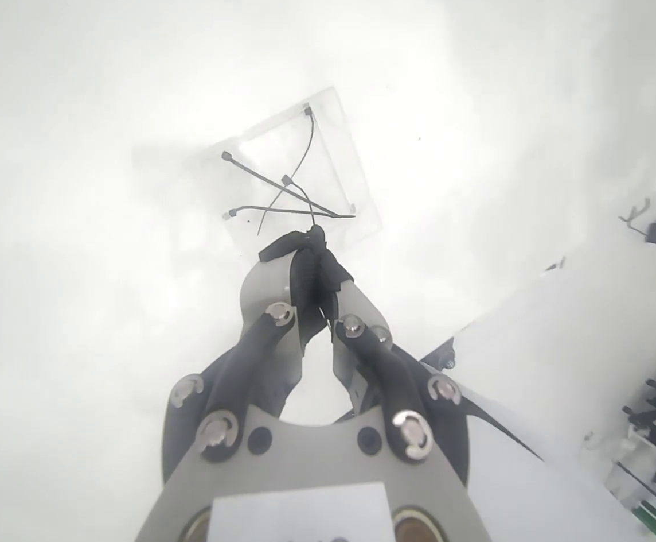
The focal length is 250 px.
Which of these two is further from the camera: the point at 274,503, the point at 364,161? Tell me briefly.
The point at 364,161, by depth.
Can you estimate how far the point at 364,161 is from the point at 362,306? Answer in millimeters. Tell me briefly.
Straight line: 143mm.
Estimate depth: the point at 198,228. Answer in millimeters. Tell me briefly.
The point at 198,228 sits about 178mm away.
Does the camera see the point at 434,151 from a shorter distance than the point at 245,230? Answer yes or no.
no
